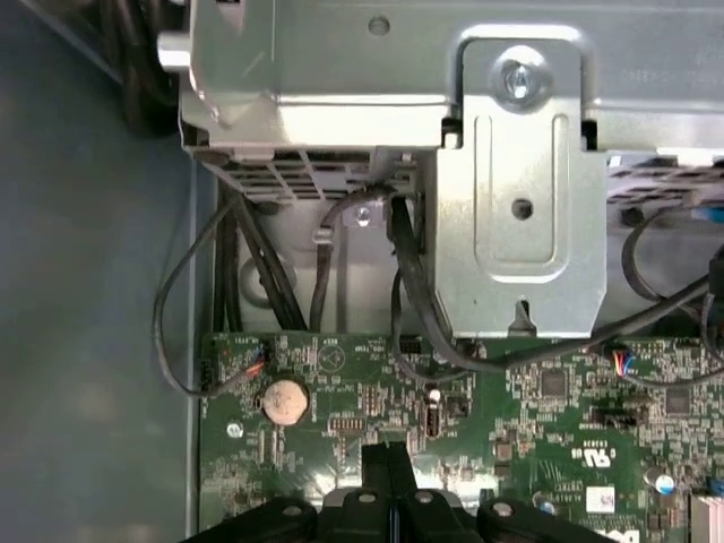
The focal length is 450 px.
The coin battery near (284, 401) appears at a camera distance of 0.200 m.
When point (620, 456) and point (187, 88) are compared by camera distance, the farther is point (620, 456).
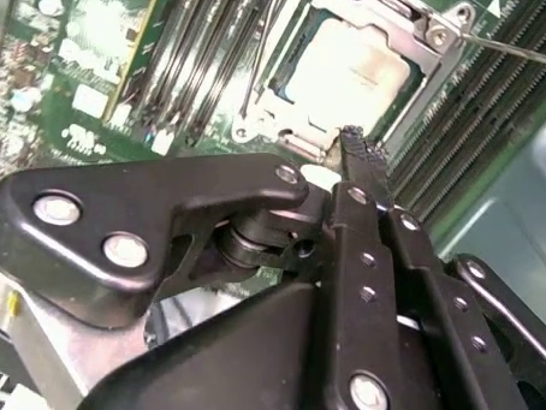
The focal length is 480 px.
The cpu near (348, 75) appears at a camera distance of 0.199 m.
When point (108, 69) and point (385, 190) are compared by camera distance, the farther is point (108, 69).
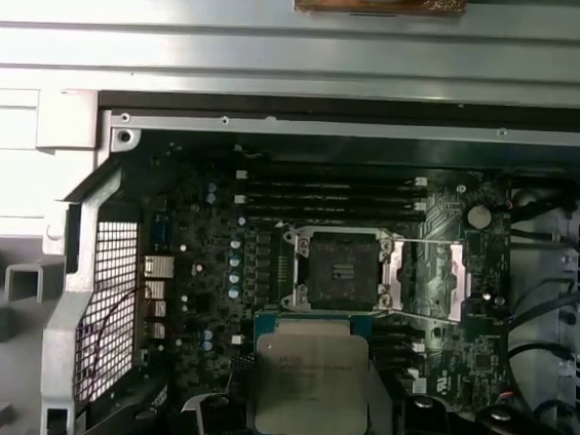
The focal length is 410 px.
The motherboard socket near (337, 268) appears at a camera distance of 0.346 m.
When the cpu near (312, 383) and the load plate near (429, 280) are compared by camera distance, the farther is the load plate.
